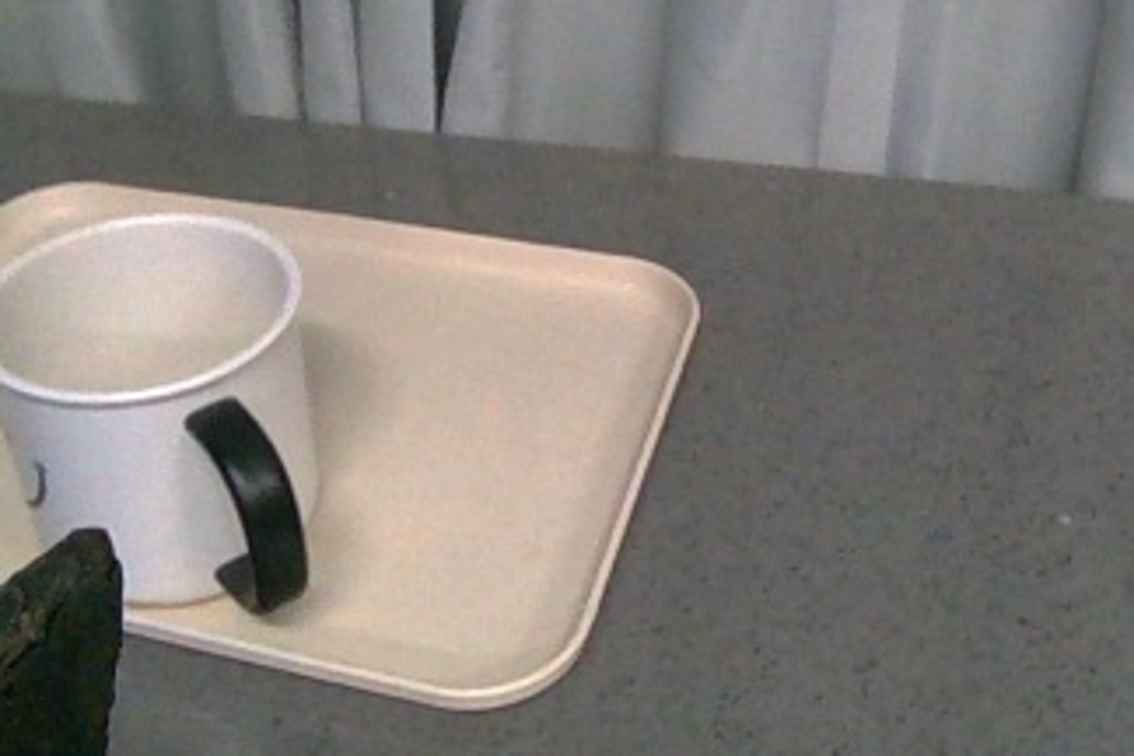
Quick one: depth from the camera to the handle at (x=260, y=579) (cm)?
37.9
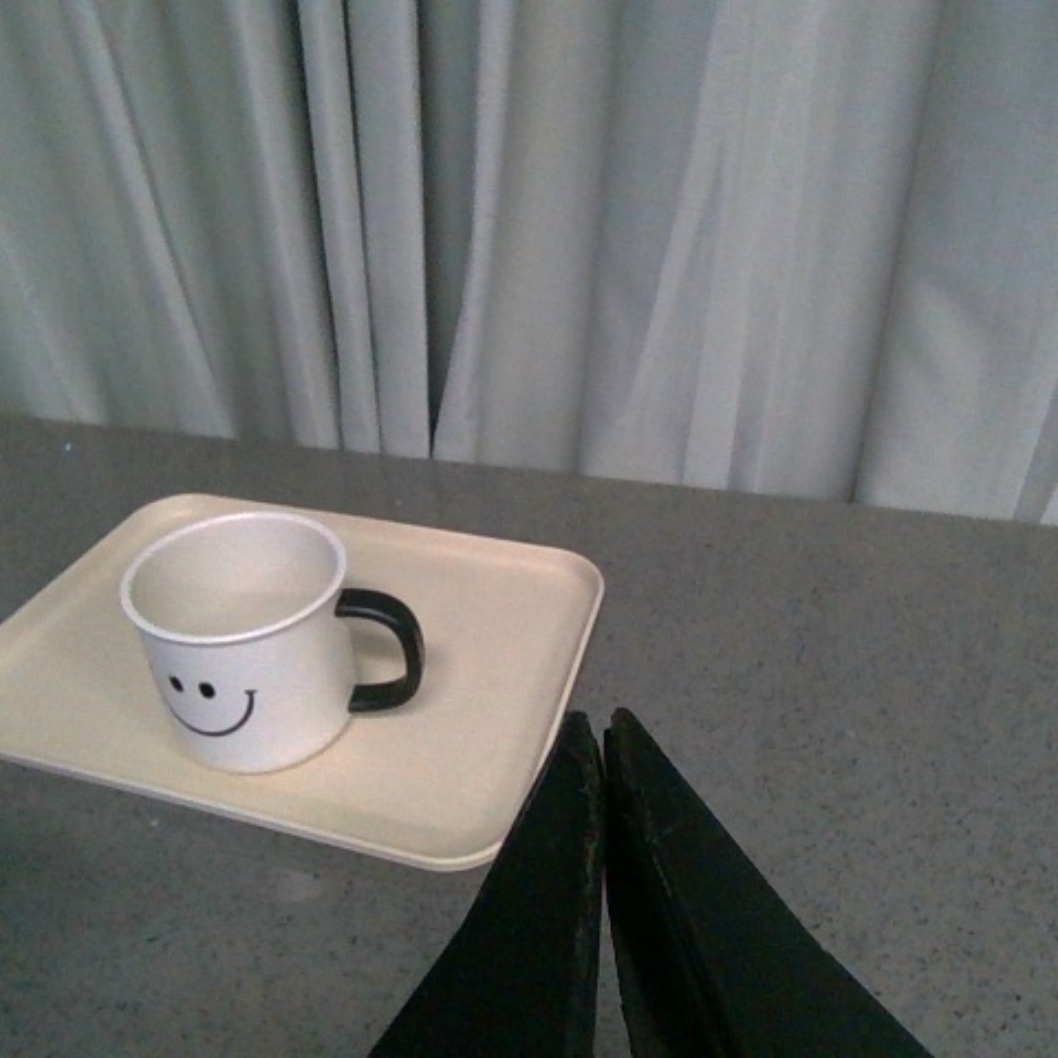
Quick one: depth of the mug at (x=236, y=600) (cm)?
42.7
